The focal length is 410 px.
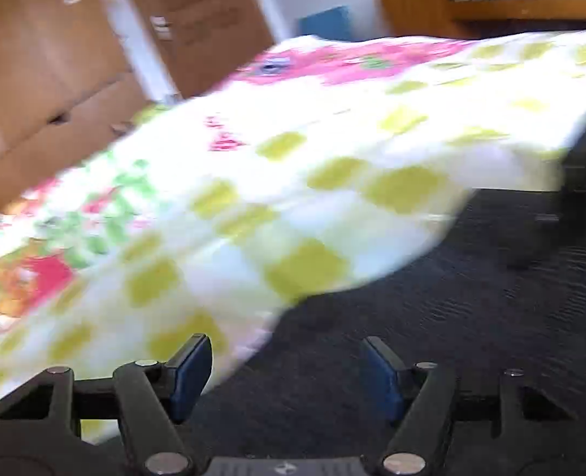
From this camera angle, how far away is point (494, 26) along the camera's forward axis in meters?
1.083

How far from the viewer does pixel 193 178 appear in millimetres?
555

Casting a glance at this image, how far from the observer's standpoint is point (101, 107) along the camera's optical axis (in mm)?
1885

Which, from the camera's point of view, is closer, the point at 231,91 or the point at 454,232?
the point at 454,232

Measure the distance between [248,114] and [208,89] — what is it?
216.9 cm

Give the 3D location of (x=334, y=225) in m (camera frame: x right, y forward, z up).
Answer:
(0.033, 0.317, 0.010)

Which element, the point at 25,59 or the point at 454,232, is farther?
the point at 25,59

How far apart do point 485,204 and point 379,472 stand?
0.786ft

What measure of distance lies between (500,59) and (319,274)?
0.475 metres

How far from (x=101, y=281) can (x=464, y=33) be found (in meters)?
1.357

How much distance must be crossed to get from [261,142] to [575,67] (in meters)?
0.438

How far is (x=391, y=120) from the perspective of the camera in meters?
0.436

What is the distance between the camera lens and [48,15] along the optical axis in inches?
62.14

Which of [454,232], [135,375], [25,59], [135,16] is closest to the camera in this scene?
[135,375]

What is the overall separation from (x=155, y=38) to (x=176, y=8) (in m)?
0.264

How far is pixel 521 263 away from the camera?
0.672 ft

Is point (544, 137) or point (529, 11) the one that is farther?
point (529, 11)

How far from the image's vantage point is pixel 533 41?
516 millimetres

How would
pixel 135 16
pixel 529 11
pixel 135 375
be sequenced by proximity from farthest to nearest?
pixel 135 16 > pixel 529 11 > pixel 135 375

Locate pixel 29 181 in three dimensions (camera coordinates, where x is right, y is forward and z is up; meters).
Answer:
(-1.380, 1.786, 0.309)

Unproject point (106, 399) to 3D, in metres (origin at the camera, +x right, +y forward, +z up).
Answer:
(-0.045, 0.085, -0.039)

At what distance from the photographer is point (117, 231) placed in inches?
20.16

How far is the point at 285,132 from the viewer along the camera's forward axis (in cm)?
52.1
